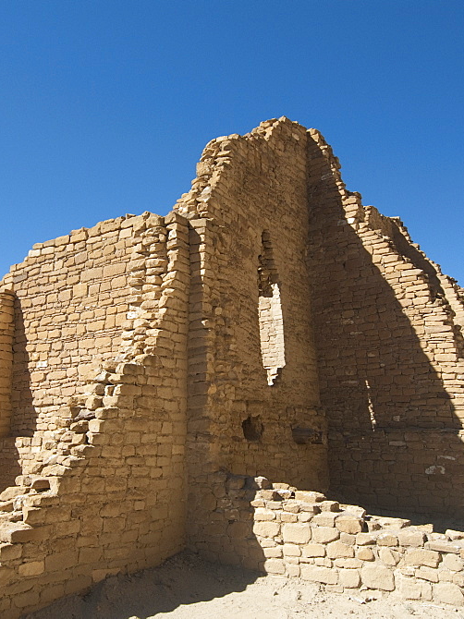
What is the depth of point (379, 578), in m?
5.863
